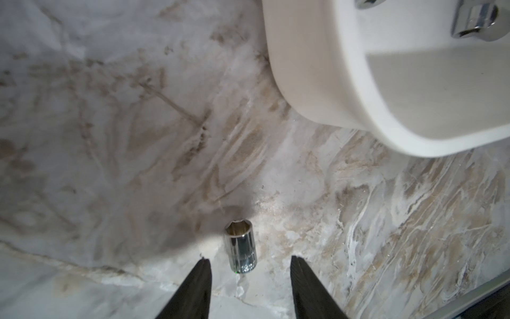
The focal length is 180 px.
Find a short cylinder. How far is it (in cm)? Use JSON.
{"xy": [241, 243], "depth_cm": 10.4}
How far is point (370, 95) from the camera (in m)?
0.05
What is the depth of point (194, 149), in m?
0.10
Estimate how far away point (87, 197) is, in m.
0.09
